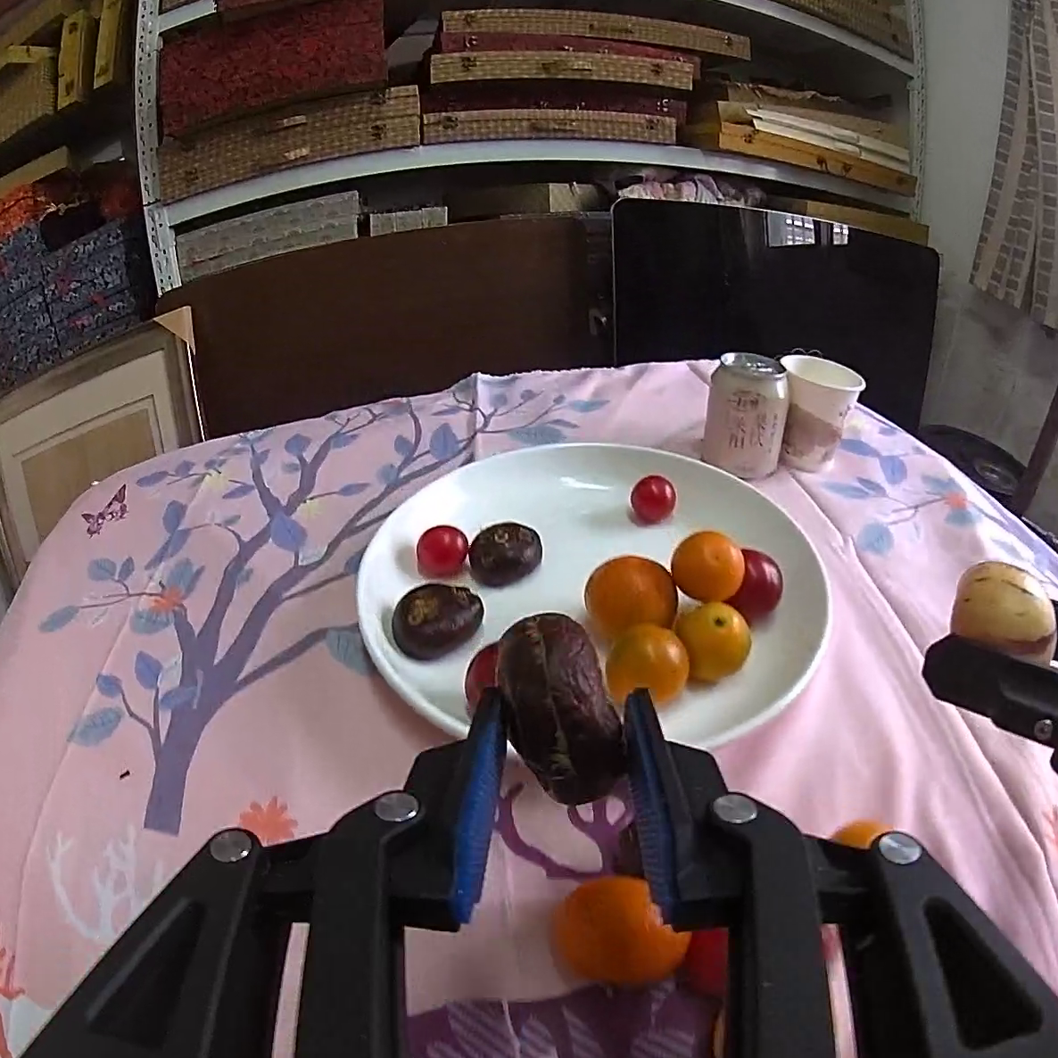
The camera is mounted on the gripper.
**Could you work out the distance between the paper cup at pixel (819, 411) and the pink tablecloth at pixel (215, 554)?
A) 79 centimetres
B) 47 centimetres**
B

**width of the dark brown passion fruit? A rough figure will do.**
2 centimetres

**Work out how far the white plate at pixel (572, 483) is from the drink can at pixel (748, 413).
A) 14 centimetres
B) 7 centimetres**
A

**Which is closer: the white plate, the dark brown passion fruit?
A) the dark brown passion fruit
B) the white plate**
A

